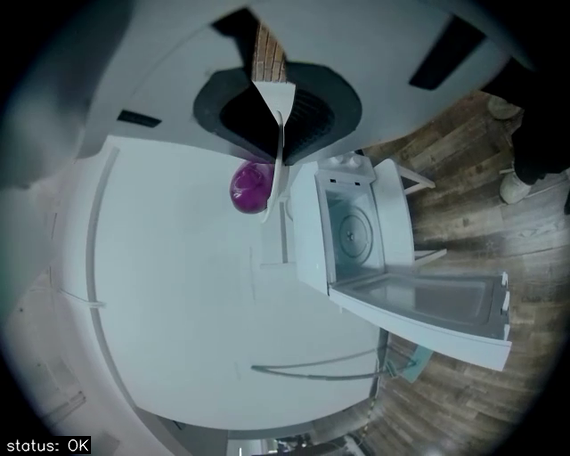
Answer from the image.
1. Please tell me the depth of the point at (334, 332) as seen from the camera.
The camera is separated from the point at (334, 332) by 62.3 centimeters.
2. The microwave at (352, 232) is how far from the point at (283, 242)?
From the point at (283, 242) to the microwave at (352, 232) it is 31.3 centimeters.
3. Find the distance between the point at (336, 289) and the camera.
The point at (336, 289) has a depth from the camera of 29.8 centimeters.
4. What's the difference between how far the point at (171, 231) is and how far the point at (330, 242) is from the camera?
Depth-wise, the point at (171, 231) exceeds the point at (330, 242) by 22.6 centimeters.
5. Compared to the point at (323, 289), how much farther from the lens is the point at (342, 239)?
The extra depth of the point at (342, 239) over the point at (323, 289) is 21.8 centimeters.
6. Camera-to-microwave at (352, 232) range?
The microwave at (352, 232) is at a depth of 50.6 centimeters.
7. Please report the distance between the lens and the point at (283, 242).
Looking through the camera, the point at (283, 242) is about 64.3 centimeters away.
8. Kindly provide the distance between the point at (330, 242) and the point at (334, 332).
Between the point at (330, 242) and the point at (334, 332), the distance is 63.3 centimeters.
